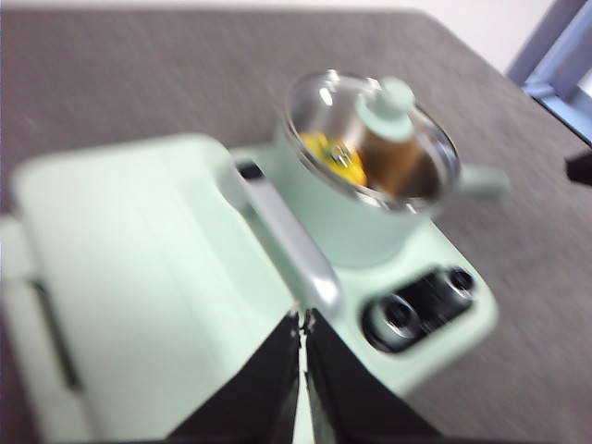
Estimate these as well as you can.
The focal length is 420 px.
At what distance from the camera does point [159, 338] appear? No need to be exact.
25 centimeters.
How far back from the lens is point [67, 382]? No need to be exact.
24 centimeters.
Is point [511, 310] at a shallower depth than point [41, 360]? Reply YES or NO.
NO.
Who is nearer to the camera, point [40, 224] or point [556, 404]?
Point [40, 224].
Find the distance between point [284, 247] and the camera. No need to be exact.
28 centimeters.
